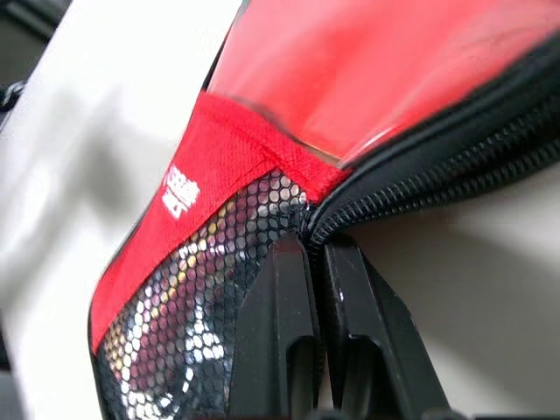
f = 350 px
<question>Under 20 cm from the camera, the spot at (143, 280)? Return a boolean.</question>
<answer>True</answer>
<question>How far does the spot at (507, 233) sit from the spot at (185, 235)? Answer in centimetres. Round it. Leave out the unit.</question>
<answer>10</answer>
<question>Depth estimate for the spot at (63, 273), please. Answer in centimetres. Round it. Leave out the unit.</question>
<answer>26</answer>
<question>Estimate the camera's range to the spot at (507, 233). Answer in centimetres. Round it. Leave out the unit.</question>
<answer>9</answer>
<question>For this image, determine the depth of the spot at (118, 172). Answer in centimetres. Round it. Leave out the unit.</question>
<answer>26</answer>
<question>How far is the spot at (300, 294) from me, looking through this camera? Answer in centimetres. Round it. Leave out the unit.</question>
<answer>7</answer>
